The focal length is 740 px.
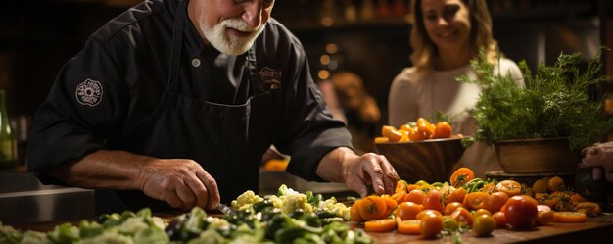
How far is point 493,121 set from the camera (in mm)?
2836

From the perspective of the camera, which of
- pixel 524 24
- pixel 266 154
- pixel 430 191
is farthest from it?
pixel 524 24

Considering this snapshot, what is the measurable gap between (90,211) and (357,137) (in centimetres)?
390

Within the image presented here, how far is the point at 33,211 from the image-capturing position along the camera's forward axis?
3314mm

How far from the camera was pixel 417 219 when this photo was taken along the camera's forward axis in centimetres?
201

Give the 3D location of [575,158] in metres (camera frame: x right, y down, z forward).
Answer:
(1.00, 0.13, 2.75)

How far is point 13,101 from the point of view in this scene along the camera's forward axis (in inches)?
282

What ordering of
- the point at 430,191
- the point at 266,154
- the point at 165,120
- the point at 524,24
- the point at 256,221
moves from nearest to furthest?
the point at 256,221 → the point at 430,191 → the point at 165,120 → the point at 266,154 → the point at 524,24

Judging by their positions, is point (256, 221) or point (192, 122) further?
point (192, 122)

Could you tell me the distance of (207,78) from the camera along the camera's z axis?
2.70 metres

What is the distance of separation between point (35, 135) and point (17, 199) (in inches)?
36.4

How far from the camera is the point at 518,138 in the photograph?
2.79 metres

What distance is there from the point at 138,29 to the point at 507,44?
457 centimetres

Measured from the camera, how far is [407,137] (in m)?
2.95

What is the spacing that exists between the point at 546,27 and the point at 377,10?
260cm

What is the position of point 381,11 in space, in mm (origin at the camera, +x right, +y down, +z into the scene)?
(791, -1168, 7797)

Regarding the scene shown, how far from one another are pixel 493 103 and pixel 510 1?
440cm

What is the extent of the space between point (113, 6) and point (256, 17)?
512cm

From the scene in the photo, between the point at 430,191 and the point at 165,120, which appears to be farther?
the point at 165,120

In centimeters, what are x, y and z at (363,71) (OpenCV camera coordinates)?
(68, -60, 872)

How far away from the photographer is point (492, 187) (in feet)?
7.85

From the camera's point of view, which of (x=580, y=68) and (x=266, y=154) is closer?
(x=266, y=154)

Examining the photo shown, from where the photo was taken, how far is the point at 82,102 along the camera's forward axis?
2.46 m
